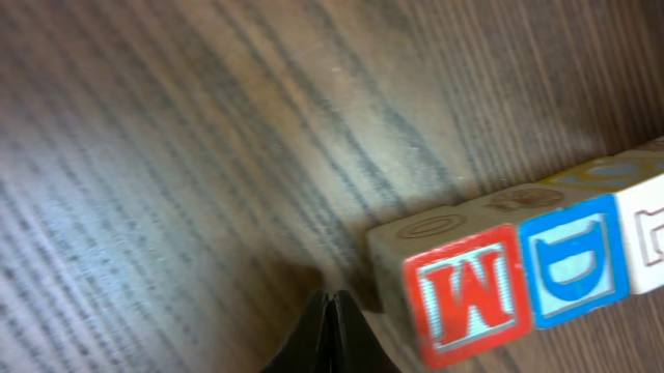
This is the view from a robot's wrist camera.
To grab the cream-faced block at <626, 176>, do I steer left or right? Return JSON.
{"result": "right"}

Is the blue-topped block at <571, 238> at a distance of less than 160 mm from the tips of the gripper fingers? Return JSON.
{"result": true}

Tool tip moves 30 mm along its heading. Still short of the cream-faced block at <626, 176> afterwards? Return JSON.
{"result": false}

